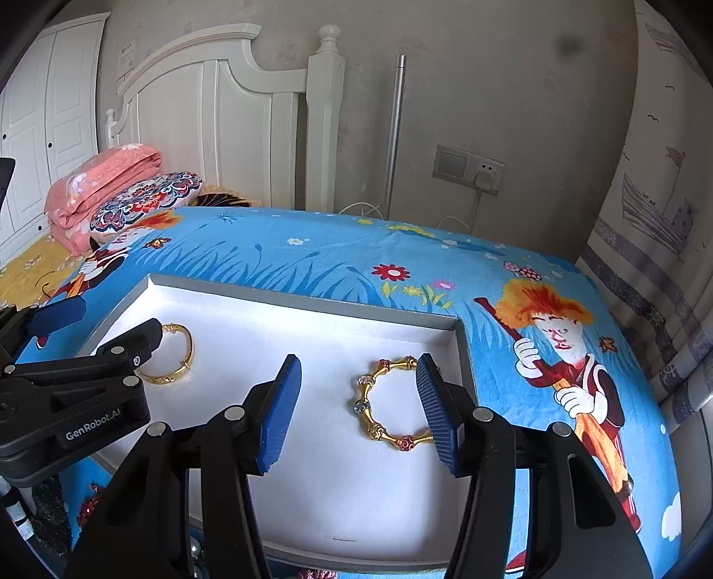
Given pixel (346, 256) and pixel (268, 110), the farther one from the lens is pixel (268, 110).
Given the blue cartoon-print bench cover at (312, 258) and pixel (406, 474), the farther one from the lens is the blue cartoon-print bench cover at (312, 258).
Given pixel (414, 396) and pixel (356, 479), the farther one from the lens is pixel (414, 396).
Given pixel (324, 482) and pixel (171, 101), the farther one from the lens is pixel (171, 101).
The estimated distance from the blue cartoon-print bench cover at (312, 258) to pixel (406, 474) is twenty-four centimetres.
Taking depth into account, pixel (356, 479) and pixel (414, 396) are seven centimetres apart.
